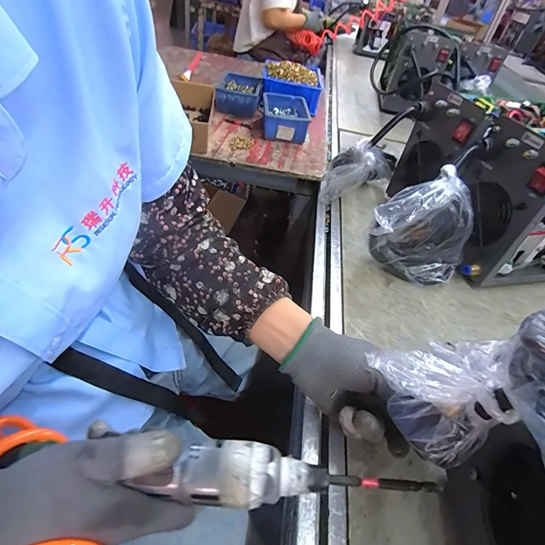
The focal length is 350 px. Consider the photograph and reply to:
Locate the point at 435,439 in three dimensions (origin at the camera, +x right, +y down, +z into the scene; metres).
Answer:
(0.100, 0.103, 0.214)

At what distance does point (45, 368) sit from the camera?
0.33m

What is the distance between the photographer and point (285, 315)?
32.7 cm

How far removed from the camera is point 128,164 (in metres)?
0.25

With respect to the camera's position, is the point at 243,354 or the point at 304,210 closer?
the point at 243,354

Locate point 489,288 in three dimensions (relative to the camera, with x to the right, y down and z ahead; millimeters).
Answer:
(321, 23, 514)

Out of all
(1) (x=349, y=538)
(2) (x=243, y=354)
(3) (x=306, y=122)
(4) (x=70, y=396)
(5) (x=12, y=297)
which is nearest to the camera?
(5) (x=12, y=297)

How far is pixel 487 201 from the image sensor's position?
1.604ft

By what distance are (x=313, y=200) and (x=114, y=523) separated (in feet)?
1.97

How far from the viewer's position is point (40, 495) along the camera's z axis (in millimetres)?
197

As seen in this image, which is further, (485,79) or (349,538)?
(485,79)

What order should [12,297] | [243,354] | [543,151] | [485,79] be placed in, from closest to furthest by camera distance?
[12,297] < [543,151] < [243,354] < [485,79]

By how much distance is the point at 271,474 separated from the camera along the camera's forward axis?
0.24 meters

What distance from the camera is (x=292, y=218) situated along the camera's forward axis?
734mm

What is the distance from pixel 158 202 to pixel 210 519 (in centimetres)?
32.2

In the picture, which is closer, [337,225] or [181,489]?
[181,489]

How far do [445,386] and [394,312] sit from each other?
0.25 meters

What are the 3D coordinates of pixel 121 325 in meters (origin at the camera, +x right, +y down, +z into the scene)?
(-0.161, 0.056, 0.371)

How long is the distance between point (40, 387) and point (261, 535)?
259 millimetres

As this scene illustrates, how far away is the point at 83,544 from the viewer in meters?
0.20

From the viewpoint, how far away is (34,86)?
0.628ft

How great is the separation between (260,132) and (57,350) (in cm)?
64.0

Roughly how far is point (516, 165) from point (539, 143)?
0.03 m
